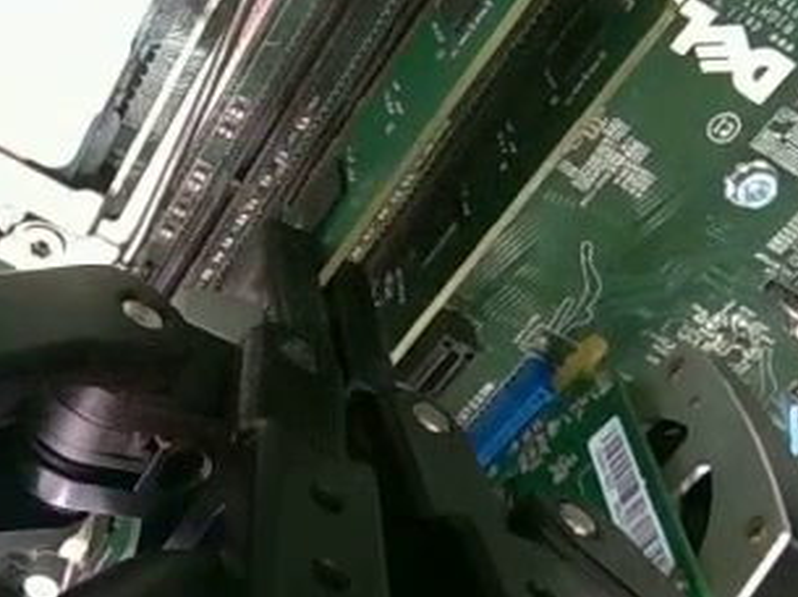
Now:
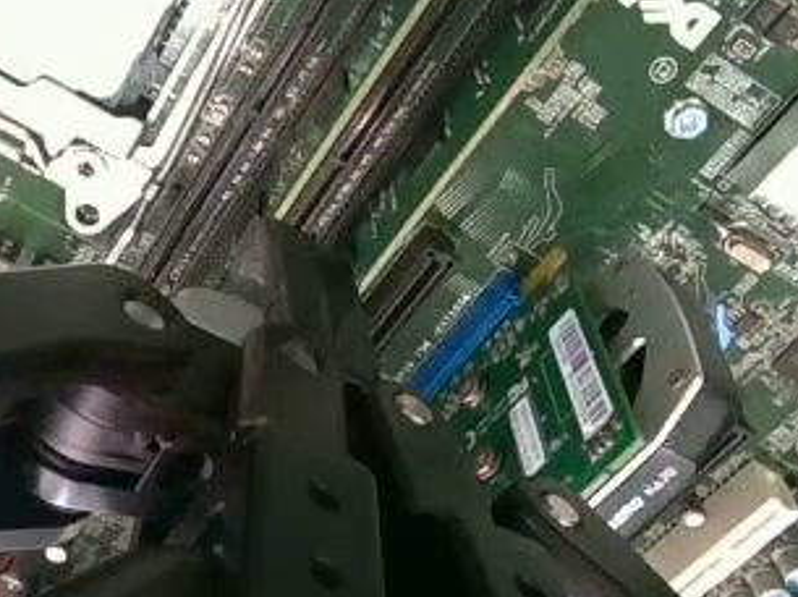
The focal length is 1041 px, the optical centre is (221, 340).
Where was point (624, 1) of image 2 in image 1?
[677, 47]
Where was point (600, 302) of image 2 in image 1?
[650, 408]
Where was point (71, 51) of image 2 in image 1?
[19, 113]
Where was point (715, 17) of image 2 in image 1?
[788, 65]
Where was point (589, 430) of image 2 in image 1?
hidden
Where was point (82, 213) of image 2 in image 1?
hidden
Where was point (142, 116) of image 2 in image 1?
[104, 187]
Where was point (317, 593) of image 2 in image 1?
on the gripper
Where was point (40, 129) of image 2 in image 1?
out of view
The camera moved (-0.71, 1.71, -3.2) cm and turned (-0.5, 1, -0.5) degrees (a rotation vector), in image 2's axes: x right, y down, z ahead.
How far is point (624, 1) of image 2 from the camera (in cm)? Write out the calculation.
Same point in image 1: (677, 47)
Lens distortion: small
Corrected for the turn = (677, 47) rotated by (0.5, -1, 0.5) degrees = (659, 43)
Shift in y = 43 - 1 = 42 px
Pixels from centre = 43 - 340 = -297 px
Depth = (focal length × move down - pixels from centre × move ahead) / shift = (1041 × 1.71 - (-297) × (-3.2)) / 42 = (1780.11 - 950.4) / 42 = 829.71 / 42 = 19.8 cm
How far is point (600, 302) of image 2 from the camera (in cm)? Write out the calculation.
Same point in image 1: (650, 408)
Lens distortion: small
Corrected for the turn = (650, 408) rotated by (0.5, -1, 0.5) degrees = (628, 402)
Shift in y = 402 - 302 = 100 px
Pixels from centre = 402 - 340 = 62 px
Depth = (focal length × move down - pixels from centre × move ahead) / shift = (1041 × 1.71 - 62 × (-3.2)) / 100 = (1780.11 - (-198.4)) / 100 = 1978.51 / 100 = 19.8 cm
